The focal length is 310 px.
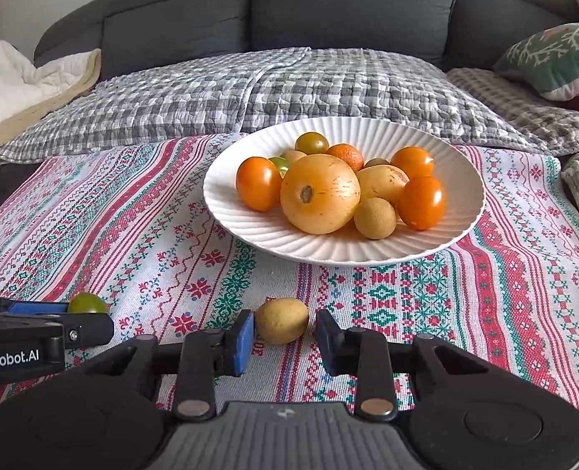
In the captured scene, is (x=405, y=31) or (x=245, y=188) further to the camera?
(x=405, y=31)

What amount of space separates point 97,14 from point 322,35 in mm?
917

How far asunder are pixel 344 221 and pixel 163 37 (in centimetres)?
96.7

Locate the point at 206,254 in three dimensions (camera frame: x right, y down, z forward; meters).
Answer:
(-0.060, 0.014, 0.220)

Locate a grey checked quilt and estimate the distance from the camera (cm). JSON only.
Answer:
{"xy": [287, 87], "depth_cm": 37.6}

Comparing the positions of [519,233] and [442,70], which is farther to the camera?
[442,70]

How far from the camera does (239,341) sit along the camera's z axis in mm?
103

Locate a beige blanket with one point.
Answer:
(16, 87)

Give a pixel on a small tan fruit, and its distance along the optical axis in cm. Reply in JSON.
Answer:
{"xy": [282, 320], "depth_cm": 15.2}

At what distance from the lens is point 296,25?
70.7 cm

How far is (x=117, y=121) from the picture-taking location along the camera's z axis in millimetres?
404

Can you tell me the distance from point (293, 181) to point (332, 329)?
0.346ft

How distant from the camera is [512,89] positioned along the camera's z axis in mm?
438

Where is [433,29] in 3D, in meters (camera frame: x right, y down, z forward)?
(0.374, -0.538, 0.613)

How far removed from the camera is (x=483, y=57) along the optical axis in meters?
0.596

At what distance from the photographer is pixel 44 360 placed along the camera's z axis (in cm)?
8.2

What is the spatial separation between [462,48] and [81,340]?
92.6 cm

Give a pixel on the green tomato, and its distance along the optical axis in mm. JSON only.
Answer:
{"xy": [87, 304], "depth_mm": 150}

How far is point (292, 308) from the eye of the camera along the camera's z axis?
156 millimetres

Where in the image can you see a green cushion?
(567, 57)

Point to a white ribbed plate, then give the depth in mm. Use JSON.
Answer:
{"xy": [450, 237], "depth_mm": 156}

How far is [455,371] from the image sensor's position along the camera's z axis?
71 mm

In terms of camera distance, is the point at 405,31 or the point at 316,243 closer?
the point at 316,243
